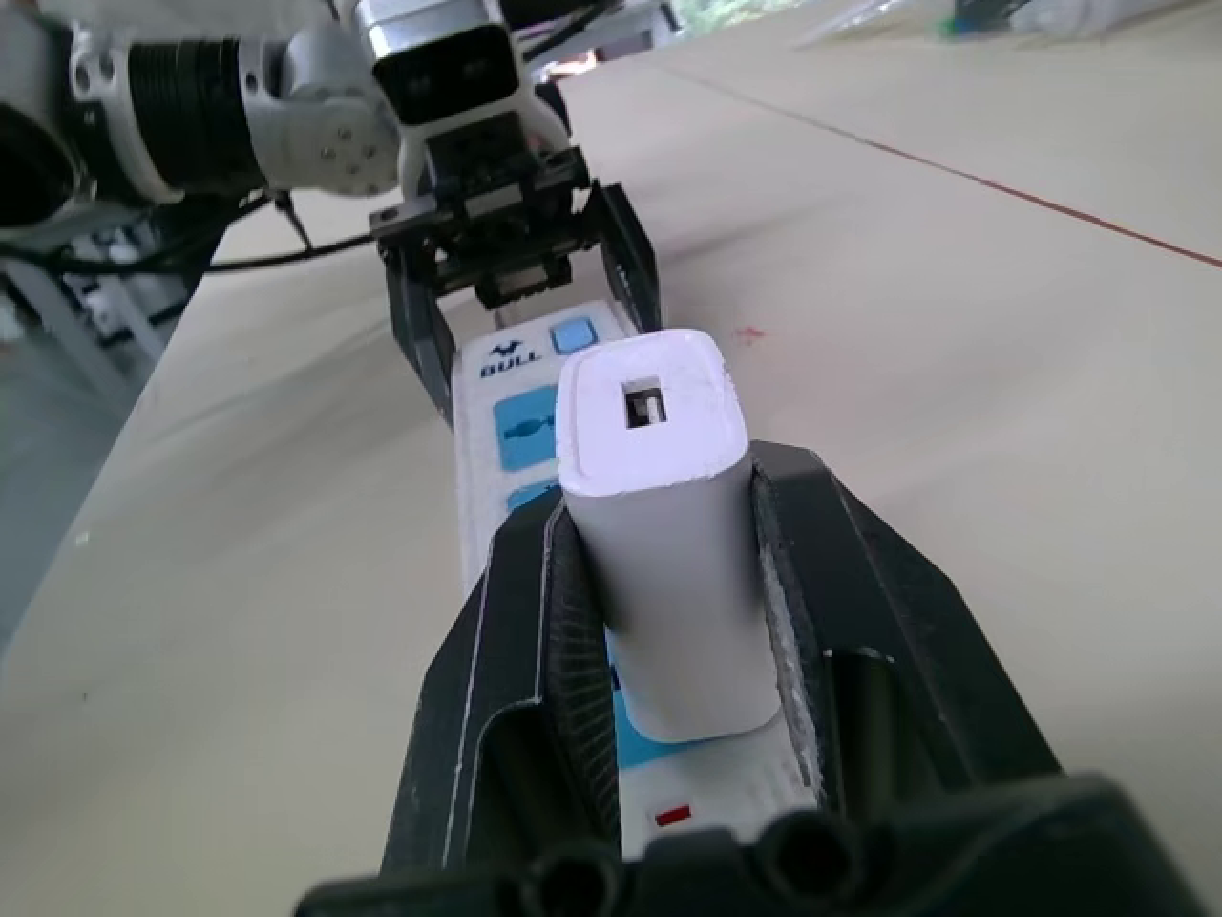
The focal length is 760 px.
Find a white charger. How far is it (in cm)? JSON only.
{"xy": [652, 430], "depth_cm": 9.0}
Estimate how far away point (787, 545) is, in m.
0.07
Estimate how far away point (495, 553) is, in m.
0.08
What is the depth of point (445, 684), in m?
0.07
